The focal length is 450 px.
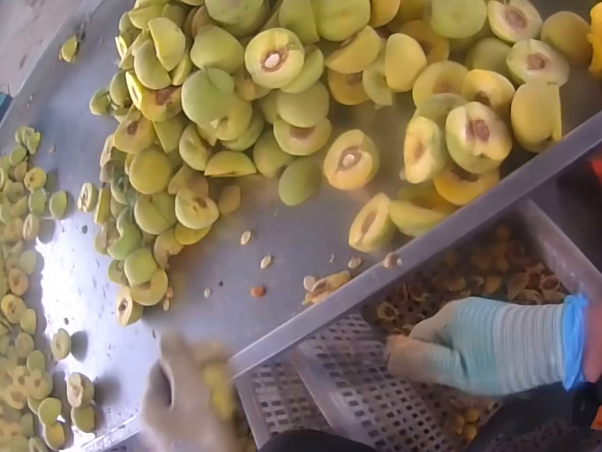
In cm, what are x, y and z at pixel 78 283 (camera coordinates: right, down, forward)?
(-43.7, 10.6, 80.2)

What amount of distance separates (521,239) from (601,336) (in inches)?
21.47

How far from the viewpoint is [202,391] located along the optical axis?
0.308 m

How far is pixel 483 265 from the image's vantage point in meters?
0.762

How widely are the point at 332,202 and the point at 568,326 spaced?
305 mm

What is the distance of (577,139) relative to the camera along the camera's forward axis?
305 mm

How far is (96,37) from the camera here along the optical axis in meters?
1.049

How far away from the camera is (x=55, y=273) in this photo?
0.880 meters

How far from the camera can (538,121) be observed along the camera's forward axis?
0.320 meters

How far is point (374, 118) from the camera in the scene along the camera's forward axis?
506 millimetres

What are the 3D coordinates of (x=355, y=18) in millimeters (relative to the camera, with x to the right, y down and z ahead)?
(49, -203, 406)

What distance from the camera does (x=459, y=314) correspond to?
0.288m

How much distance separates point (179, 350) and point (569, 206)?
2.113 feet

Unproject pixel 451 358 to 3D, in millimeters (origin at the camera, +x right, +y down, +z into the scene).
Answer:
(95, 85, 269)

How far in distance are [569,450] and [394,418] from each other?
312mm

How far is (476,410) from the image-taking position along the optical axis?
71.1cm
